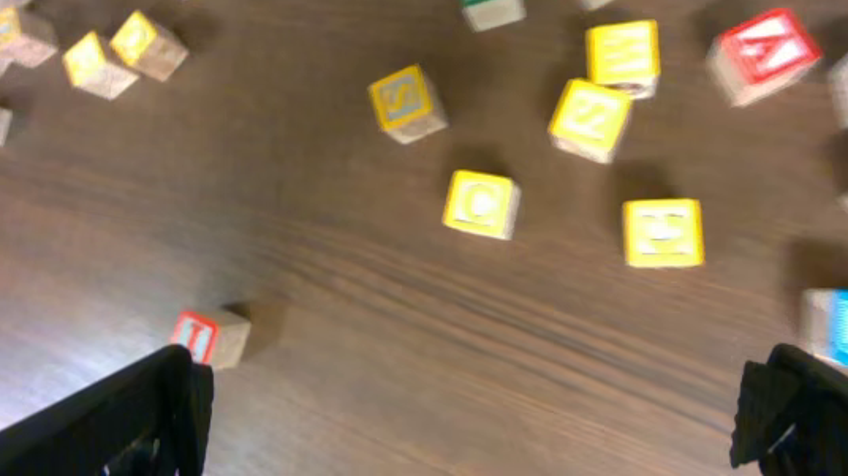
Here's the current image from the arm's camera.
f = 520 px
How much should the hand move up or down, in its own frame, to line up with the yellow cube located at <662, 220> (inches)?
Shift 1.7 inches down.
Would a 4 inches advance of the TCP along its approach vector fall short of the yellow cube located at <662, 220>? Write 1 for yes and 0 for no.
1
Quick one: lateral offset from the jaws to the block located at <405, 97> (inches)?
About 1.0 inches left.
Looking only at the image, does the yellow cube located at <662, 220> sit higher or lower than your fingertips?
The yellow cube located at <662, 220> is higher in the image.
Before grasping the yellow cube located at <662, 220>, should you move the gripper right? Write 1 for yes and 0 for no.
1
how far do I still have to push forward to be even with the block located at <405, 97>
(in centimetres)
21.6 centimetres along the approach axis.
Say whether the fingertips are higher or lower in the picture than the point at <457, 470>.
In the picture, the fingertips appear higher than the point at <457, 470>.
